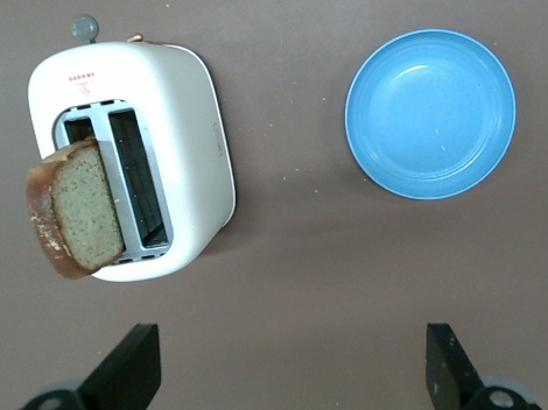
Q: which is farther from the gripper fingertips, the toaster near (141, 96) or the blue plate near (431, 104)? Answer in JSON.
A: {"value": "blue plate"}
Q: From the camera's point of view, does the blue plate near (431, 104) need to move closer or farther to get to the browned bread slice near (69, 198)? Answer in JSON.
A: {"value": "closer"}
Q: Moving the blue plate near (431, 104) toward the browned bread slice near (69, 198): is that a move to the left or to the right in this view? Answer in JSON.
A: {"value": "left"}
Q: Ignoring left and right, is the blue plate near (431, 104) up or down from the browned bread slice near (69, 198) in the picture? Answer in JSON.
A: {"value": "up"}
